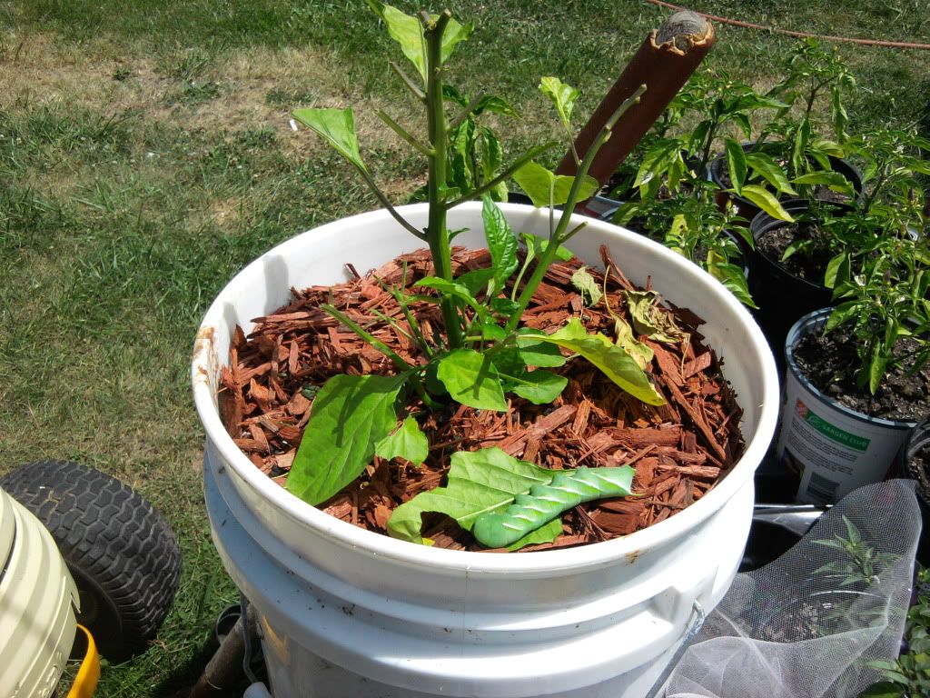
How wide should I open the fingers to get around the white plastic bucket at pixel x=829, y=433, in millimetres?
Approx. 139 mm
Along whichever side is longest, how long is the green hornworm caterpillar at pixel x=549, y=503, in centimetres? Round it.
Approx. 9 cm
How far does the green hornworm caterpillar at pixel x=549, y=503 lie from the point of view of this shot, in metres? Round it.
Approx. 0.64 m
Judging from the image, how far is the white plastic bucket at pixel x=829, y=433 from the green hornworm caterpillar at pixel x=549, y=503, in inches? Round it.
Approx. 18 in
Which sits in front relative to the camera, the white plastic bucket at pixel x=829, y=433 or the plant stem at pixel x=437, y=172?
The plant stem
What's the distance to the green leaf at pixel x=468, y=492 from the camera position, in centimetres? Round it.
Approx. 64 cm
